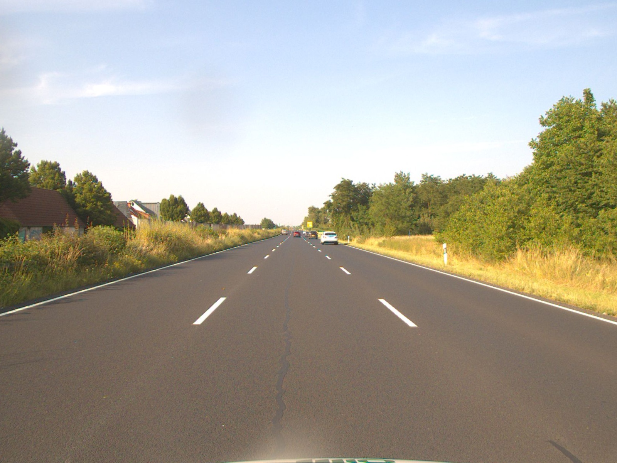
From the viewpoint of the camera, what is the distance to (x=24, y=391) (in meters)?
5.92

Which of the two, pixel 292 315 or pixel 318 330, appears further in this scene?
pixel 292 315

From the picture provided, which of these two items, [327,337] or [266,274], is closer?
[327,337]

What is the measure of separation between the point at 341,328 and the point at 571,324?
156 inches

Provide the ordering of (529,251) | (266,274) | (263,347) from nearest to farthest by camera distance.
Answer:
(263,347)
(266,274)
(529,251)

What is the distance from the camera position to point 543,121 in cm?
4475

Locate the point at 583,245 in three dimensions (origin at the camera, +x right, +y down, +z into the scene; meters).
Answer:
(13.08, 0.65, 29.52)

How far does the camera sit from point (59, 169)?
3009 inches

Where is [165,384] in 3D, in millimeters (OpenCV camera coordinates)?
(-1427, 1455, 6235)

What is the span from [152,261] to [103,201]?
53398 millimetres

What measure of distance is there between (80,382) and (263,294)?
342 inches

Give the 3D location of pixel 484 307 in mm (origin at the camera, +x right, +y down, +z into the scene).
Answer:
(3597, 1480, 12715)

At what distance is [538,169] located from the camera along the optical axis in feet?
140

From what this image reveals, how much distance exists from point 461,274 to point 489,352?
1489 centimetres

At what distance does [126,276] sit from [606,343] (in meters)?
15.1

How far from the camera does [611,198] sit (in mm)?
36035

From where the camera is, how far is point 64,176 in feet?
254

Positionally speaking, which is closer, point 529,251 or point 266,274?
point 266,274

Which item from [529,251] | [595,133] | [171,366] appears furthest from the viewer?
[595,133]

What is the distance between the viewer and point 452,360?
7.41m

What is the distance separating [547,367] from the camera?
718 centimetres

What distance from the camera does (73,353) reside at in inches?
305

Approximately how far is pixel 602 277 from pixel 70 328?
16.6 metres
